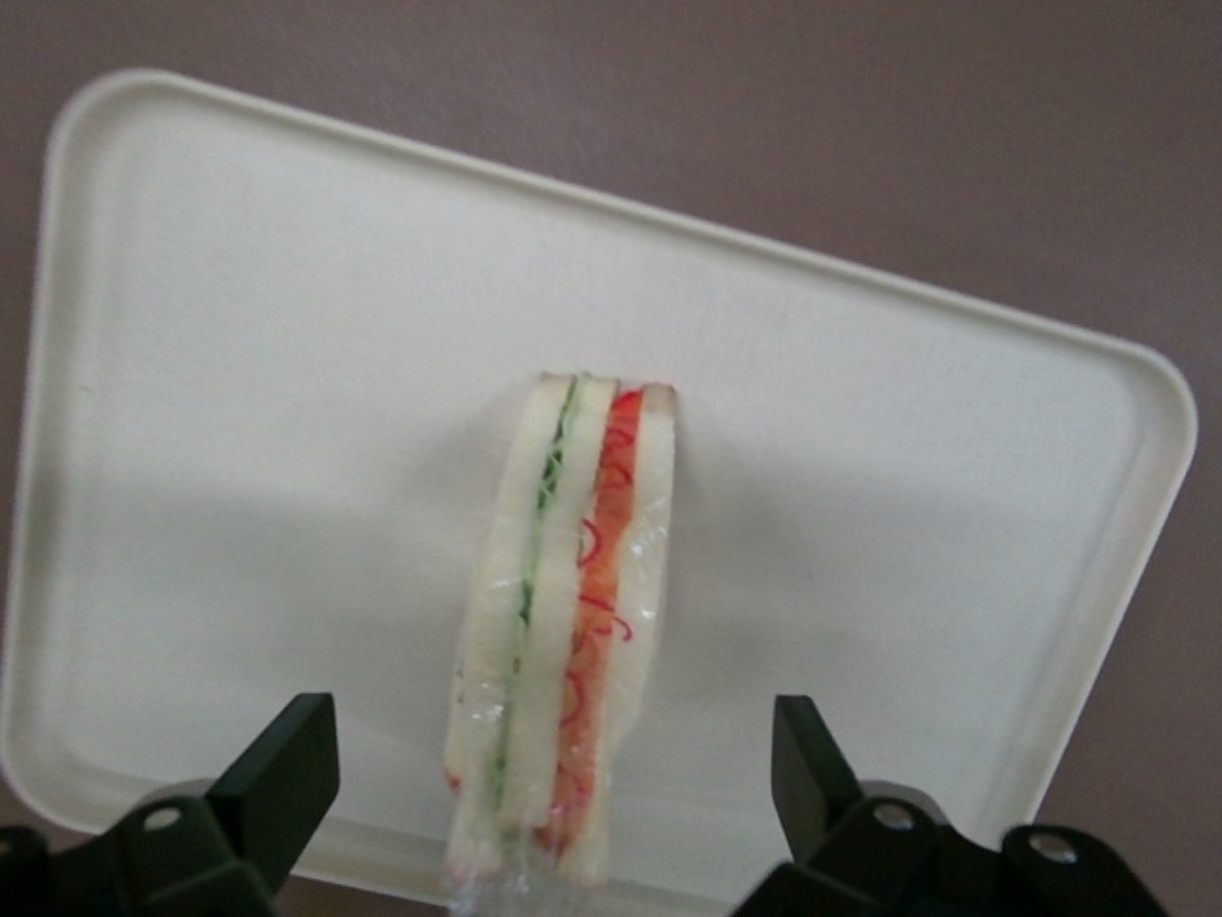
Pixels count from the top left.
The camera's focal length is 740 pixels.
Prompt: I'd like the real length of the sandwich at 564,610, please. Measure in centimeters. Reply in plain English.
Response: Somewhere around 14.4 cm.

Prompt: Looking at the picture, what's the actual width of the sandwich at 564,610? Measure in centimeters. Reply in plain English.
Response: My estimate is 5.3 cm.

